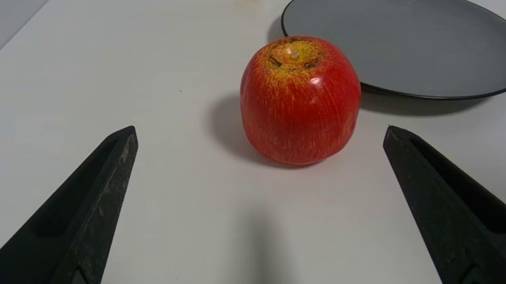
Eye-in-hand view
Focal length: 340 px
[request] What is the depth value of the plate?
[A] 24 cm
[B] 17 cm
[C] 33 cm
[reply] C
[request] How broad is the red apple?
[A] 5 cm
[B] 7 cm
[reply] B
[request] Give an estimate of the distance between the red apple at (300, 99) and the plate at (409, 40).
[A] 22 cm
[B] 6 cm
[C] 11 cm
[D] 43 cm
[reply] A
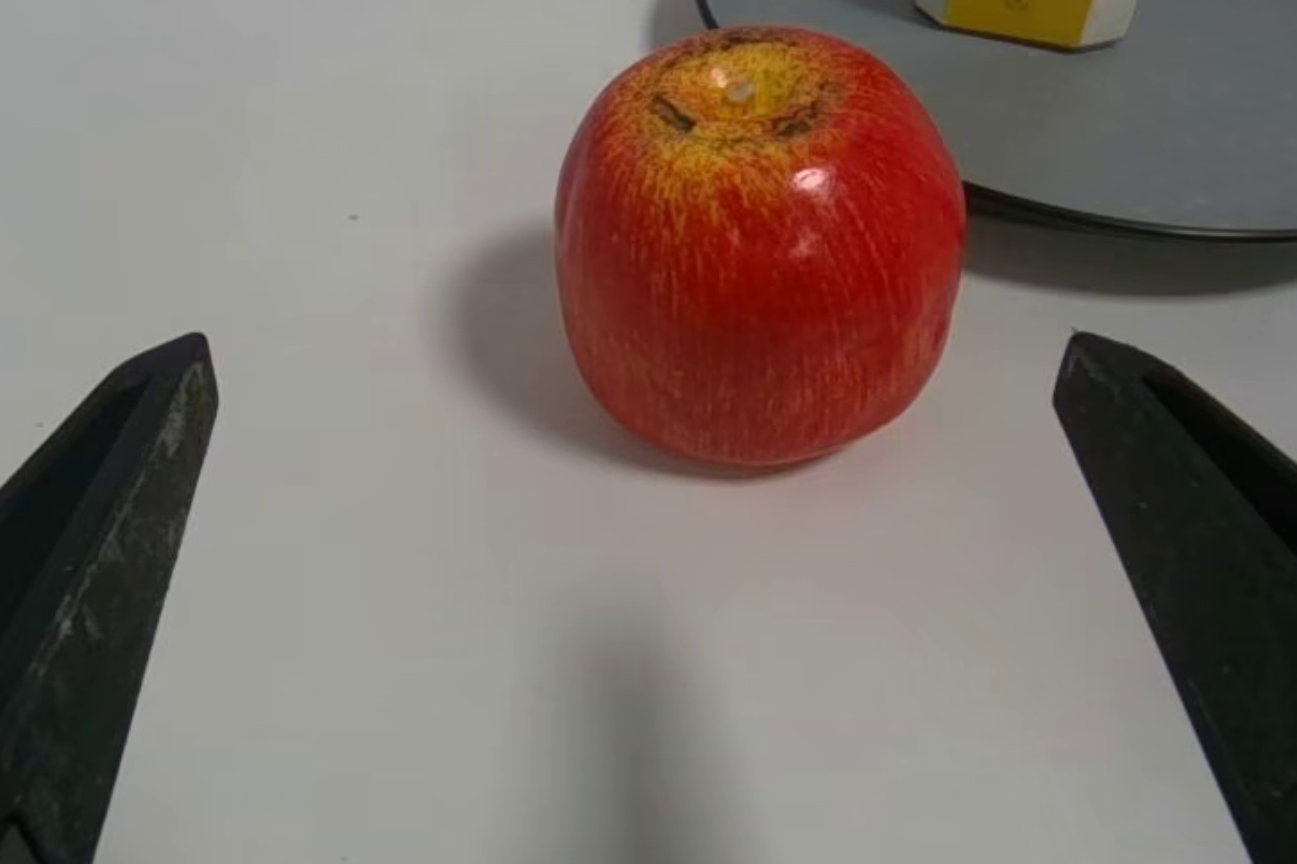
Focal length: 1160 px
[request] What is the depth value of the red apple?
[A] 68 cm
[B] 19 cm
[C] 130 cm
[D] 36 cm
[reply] B
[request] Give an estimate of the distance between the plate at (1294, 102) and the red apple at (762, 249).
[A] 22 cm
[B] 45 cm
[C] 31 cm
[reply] A
